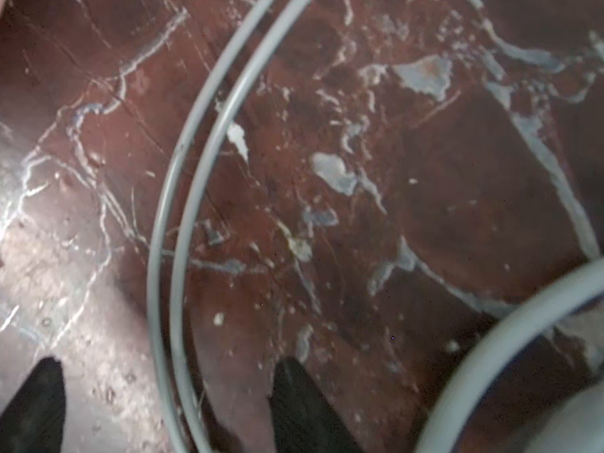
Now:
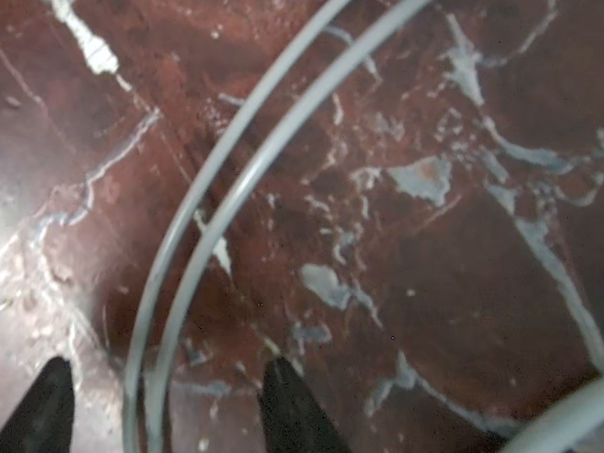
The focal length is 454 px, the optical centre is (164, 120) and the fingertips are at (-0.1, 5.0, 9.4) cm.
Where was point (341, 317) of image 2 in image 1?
[348, 203]
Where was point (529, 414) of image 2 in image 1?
[520, 296]
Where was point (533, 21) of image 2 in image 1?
out of view
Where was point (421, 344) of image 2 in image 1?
[421, 229]
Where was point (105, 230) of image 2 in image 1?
[135, 119]
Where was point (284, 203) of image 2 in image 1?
[297, 96]
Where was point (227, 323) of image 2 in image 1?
[243, 206]
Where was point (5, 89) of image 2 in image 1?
out of view
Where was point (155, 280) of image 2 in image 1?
[176, 165]
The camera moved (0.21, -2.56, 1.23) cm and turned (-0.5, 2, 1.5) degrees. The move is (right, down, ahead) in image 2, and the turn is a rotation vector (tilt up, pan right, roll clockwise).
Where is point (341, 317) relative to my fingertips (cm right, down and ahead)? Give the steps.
In image 1: (348, 203)
Lens distortion: small
With the camera's turn undone = (348, 203) rotated by (0.5, -2, -1.5) degrees = (332, 193)
Shift in y = 193 − 317 = -124 px
Pixels from centre = 193 − 120 = 73 px
Depth = (focal length × move down − pixels from centre × move ahead) / shift = (454 × (-2.56) − 73 × 1.23) / (-124) = (-1162.24 − 89.79) / (-124) = -1252.03 / (-124) = 10.1 cm
Right of the camera ≈ 3.9 cm
Down from the camera ≈ 4.1 cm
Offset = (right, down, depth) − fingertips = (3.9, 4.1, 10.1) − (-0.1, 5.0, 9.4) = (4.0, -0.9, 0.7) cm
Between the fingers? maybe
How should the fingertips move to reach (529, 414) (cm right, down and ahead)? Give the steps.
In image 1: (520, 296)
Lens distortion: small
With the camera's turn undone = (520, 296) rotated by (0.5, -2, -1.5) degrees = (498, 278)
Shift in y = 278 − 414 = -136 px
Pixels from centre = 278 − 120 = 158 px
Depth = (focal length × move down − pixels from centre × move ahead) / shift = (454 × (-2.56) − 158 × 1.23) / (-136) = (-1162.24 − 194.34) / (-136) = -1356.58 / (-136) = 10.0 cm
Right of the camera ≈ 8.1 cm
Down from the camera ≈ 6.0 cm
Offset = (right, down, depth) − fingertips = (8.1, 6.0, 10.0) − (-0.1, 5.0, 9.4) = (8.2, 1.0, 0.6) cm
Between the fingers? no
